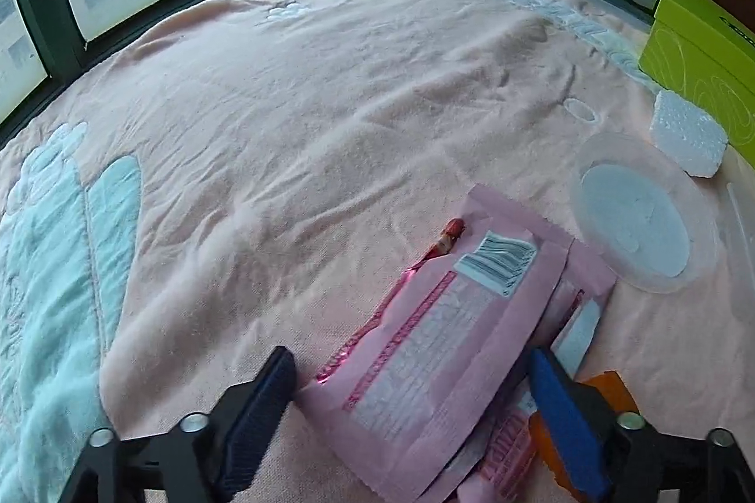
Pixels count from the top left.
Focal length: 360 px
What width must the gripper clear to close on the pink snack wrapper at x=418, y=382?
around 4.4cm
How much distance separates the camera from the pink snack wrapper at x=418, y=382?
around 9.7cm
